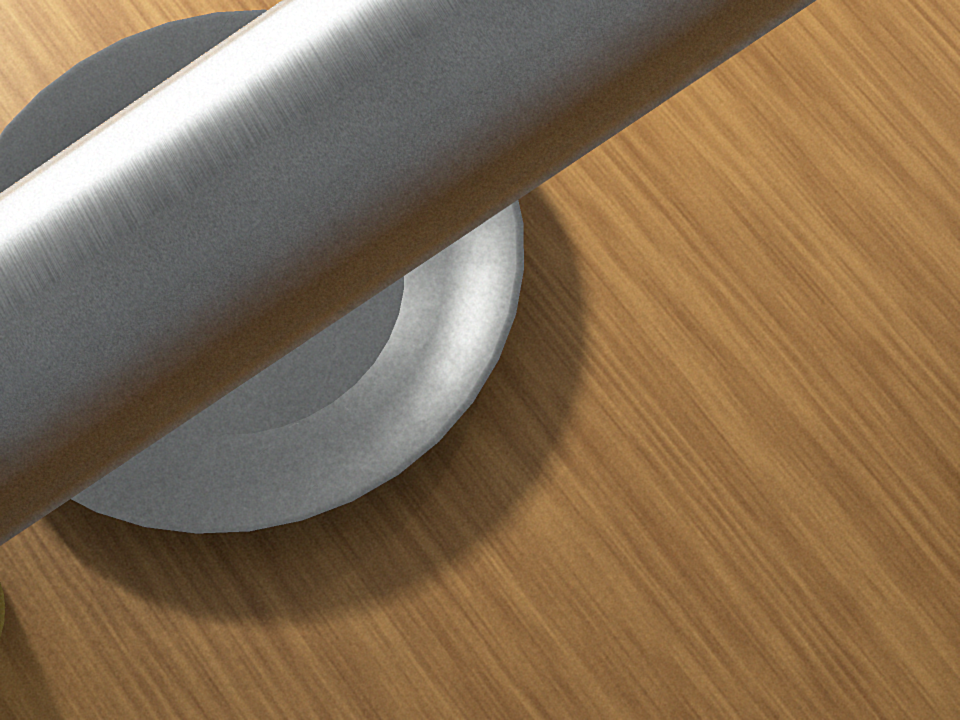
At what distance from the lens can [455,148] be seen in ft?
1.718

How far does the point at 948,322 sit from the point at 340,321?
0.714 feet

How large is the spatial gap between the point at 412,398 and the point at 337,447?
1.24 inches

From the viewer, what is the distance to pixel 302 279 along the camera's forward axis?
1.740 feet

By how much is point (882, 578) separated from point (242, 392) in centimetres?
23.6

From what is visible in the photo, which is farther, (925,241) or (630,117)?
(925,241)

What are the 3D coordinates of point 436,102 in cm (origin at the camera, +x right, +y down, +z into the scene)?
(-0.8, -4.9, 51.9)

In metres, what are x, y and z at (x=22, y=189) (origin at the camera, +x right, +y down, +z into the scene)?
(-0.090, -0.034, 0.541)

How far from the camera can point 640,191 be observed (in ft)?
3.305

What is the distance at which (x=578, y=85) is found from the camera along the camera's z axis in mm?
523

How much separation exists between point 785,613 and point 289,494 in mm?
175

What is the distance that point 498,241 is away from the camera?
0.981m

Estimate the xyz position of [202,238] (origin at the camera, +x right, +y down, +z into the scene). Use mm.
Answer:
(-53, -23, 524)

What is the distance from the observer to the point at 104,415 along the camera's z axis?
0.536 meters

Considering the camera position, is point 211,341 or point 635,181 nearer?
point 211,341

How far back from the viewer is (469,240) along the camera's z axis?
0.988 metres

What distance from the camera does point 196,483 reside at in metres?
0.958

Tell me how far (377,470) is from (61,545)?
118 mm

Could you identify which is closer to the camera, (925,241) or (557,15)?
(557,15)

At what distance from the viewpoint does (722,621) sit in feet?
3.065

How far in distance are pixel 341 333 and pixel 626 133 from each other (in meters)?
0.132
